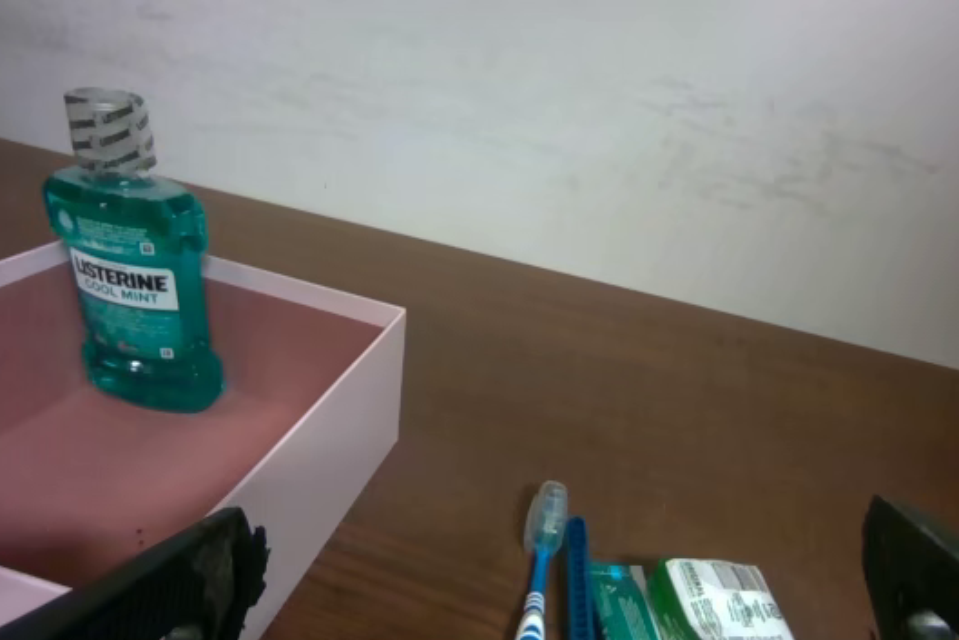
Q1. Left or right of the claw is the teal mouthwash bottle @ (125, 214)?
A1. left

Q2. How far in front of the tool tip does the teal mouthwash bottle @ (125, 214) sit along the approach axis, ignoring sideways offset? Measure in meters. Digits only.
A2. 0.207

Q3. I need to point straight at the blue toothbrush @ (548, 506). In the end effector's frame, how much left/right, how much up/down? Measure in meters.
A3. right 0.005 and down 0.145

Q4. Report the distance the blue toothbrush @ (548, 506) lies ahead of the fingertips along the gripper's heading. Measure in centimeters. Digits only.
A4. 17.1

